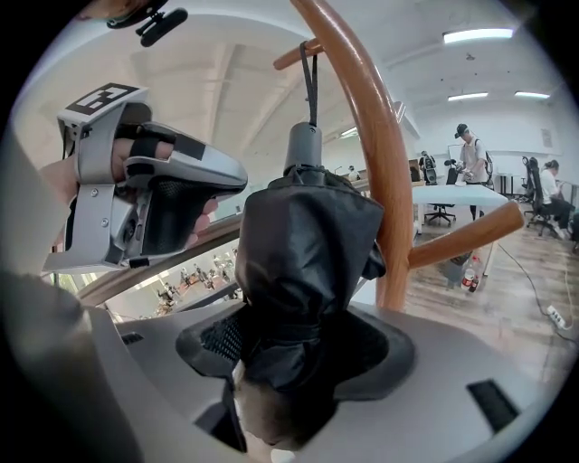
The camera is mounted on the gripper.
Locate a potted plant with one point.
This photo doesn't show any potted plant.
